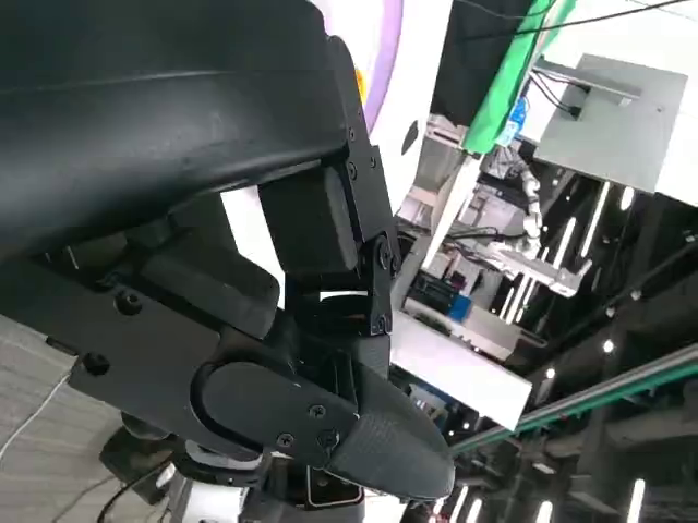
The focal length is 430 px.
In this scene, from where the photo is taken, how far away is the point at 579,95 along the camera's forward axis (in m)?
1.362

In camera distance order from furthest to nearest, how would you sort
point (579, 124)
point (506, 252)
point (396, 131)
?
point (506, 252)
point (579, 124)
point (396, 131)

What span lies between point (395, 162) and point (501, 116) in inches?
16.01

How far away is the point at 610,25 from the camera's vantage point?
1.817 m

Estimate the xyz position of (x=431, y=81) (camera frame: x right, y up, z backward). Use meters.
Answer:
(0.113, 0.271, -0.634)

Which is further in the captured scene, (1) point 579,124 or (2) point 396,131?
(1) point 579,124

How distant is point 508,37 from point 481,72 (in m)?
0.087

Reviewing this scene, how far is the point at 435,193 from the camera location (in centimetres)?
129.4

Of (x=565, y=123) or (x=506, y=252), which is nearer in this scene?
(x=565, y=123)

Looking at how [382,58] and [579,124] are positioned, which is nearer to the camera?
[382,58]

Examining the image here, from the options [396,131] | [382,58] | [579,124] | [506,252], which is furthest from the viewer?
[506,252]

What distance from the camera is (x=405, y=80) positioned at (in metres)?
0.523

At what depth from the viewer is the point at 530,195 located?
6.688 ft

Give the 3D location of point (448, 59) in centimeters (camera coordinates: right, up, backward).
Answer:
(19.2, 41.8, -87.2)

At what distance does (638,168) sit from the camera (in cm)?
123.4

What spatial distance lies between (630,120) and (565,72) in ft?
0.808

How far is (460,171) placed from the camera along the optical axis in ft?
3.840

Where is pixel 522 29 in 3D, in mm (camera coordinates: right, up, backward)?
(301, 420, -762)

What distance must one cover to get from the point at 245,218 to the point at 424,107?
43.8cm

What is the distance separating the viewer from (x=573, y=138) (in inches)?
51.10

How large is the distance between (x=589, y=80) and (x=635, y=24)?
775mm

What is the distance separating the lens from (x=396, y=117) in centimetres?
55.4

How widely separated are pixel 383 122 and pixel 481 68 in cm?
46.0
